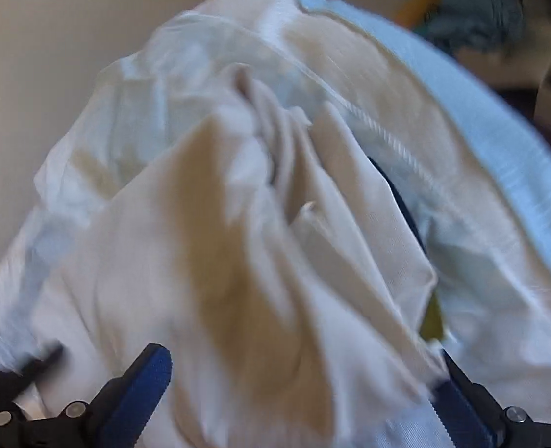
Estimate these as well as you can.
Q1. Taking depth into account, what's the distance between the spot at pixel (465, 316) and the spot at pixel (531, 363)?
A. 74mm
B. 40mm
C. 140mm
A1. B

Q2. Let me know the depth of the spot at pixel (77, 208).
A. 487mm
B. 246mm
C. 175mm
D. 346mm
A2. B

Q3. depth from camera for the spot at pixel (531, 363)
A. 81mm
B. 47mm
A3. A

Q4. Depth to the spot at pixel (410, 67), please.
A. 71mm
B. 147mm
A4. B

